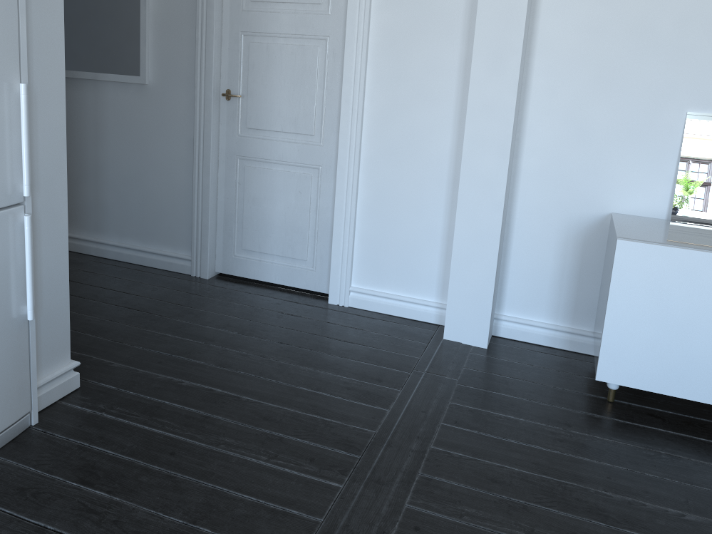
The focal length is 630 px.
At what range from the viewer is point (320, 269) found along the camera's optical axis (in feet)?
12.1

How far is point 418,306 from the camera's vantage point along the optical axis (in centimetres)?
348

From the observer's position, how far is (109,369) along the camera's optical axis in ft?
9.00

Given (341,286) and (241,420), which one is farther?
(341,286)

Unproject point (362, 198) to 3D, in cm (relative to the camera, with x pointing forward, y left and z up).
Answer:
(343, -4, 38)

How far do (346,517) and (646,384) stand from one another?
140cm

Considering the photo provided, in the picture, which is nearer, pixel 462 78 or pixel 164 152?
pixel 462 78

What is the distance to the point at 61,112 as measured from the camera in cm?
222

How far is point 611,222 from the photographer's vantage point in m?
2.95

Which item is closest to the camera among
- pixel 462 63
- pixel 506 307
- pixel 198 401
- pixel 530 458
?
pixel 530 458

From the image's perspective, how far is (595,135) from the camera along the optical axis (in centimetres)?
295

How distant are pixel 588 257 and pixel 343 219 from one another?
1285 mm

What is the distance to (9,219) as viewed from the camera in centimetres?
201

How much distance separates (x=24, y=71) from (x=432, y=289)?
7.30ft

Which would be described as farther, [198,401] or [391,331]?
[391,331]

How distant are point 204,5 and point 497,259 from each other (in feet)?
7.01

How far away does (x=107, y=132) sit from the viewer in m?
3.89

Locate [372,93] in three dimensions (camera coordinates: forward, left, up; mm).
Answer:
(3253, -87, 917)

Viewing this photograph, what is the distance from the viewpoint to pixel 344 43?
3.28 meters

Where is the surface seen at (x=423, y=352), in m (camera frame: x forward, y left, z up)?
(3.14, -0.33, -0.41)

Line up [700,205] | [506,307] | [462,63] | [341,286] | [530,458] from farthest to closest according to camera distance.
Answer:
[341,286] > [506,307] > [462,63] > [700,205] > [530,458]

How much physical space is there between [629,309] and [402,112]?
4.78 feet

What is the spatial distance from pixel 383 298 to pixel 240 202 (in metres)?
1.04
